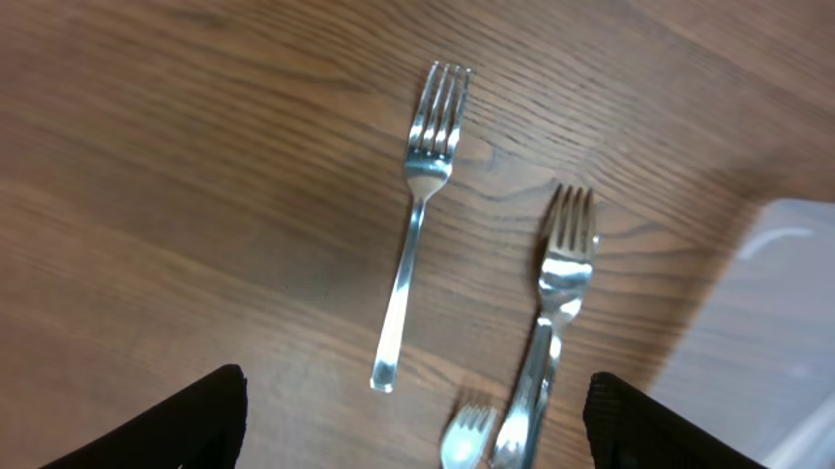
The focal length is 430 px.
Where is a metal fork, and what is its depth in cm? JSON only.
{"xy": [471, 425], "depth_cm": 26.3}
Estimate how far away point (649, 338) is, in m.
0.25
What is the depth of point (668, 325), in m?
0.25
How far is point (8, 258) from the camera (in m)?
0.23
